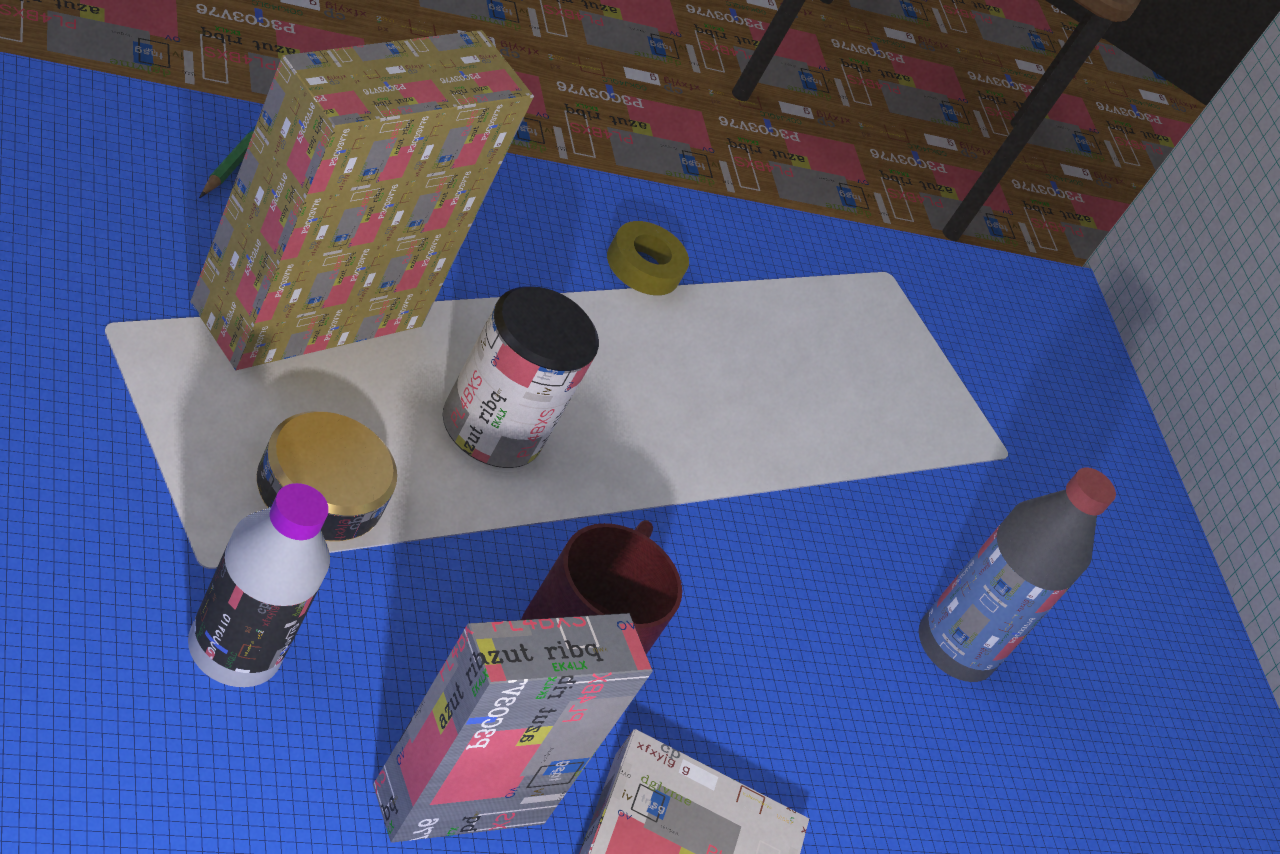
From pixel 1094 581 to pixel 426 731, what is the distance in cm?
64.9

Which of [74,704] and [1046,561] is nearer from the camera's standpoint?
[74,704]

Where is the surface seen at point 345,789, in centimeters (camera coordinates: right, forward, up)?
(-17.1, 123.3, -21.0)

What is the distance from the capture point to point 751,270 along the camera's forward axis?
170.8cm

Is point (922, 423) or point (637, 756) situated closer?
point (637, 756)

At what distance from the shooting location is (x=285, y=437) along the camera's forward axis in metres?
1.34

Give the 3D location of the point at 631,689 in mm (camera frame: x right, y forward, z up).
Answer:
(-5, 1172, -145)

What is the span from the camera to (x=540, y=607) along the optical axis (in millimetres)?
1335

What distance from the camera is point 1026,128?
3028 millimetres

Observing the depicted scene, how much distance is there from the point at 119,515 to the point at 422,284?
28.1cm

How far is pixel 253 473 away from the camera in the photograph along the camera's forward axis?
4.456 feet

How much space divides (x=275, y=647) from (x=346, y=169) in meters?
0.30

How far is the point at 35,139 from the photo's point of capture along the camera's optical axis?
1.48 m

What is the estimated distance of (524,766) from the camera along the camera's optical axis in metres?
1.20

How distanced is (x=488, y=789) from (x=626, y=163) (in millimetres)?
1863

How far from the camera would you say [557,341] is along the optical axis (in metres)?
1.39

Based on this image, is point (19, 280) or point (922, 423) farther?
point (922, 423)

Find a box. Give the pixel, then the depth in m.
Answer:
(510, 724), 1.156 m
